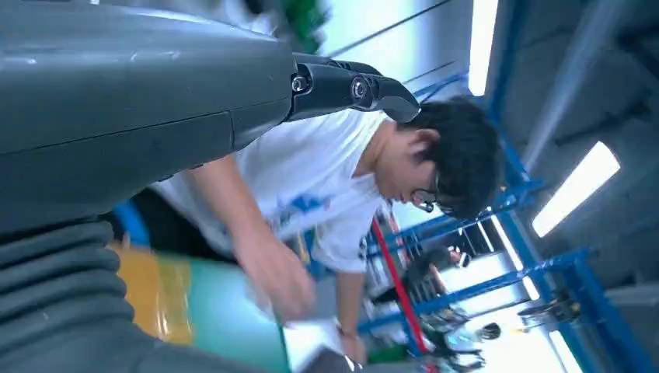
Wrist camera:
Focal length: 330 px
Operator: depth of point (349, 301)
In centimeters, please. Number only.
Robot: 99.6
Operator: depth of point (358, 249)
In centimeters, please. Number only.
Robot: 97.9
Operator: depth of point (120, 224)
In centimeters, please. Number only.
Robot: 60.2
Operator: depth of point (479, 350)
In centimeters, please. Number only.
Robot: 357.0
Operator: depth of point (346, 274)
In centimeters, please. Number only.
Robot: 98.7
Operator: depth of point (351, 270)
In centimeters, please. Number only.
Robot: 98.4
